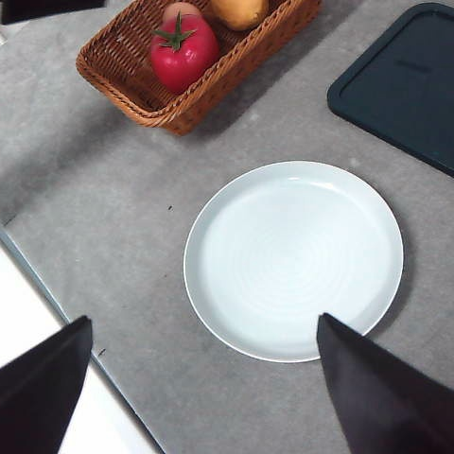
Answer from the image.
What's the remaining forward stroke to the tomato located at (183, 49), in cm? Roughly 40.1 centimeters
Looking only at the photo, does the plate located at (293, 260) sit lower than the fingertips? No
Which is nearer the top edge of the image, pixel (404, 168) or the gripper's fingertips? Pixel (404, 168)
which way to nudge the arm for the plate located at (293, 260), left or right Right
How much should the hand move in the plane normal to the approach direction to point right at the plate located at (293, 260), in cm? 7.9 centimeters right, 9.3 centimeters down
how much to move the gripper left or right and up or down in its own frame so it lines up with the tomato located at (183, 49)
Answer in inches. 0.9 inches left, 3.2 inches up
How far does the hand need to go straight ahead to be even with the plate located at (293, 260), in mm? Roughly 237 millimeters
